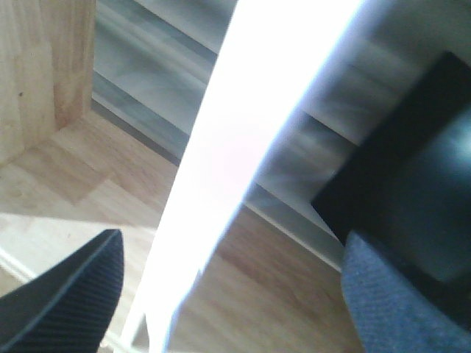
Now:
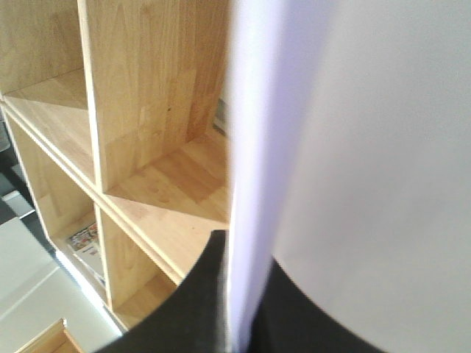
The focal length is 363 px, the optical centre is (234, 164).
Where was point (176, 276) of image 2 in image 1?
hidden
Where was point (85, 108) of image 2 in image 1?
out of view
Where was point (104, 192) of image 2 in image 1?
out of view
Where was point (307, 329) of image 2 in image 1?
on the gripper
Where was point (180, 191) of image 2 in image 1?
[51, 192]
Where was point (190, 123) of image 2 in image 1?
[58, 107]
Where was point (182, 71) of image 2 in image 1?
[29, 46]
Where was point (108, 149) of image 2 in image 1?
out of view
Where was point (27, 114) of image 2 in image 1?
out of view
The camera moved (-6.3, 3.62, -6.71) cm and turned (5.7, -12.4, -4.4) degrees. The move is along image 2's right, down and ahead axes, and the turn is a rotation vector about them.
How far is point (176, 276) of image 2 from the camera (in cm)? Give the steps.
Match in image 1: hidden, so can't triangulate
Estimated depth ≈ 60.8 cm
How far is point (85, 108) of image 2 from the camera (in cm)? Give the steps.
Match in image 1: out of view, so can't triangulate
Estimated depth ≈ 79.0 cm
